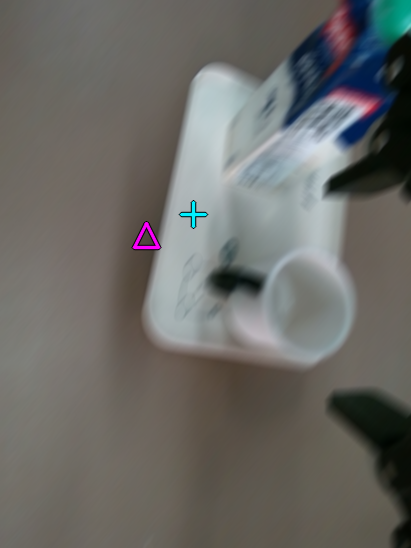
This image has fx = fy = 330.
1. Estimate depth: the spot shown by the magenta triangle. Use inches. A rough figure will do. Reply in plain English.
Depth: 13 inches.
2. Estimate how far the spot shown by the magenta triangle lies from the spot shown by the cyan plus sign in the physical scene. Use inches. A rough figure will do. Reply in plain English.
Approximately 2 inches.
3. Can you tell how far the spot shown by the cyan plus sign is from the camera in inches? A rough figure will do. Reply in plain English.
Its depth is about 14 inches.
